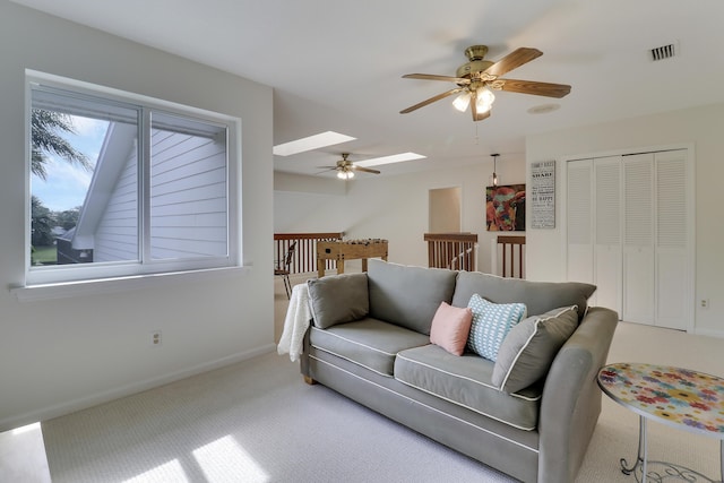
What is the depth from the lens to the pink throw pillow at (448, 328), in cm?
206.1
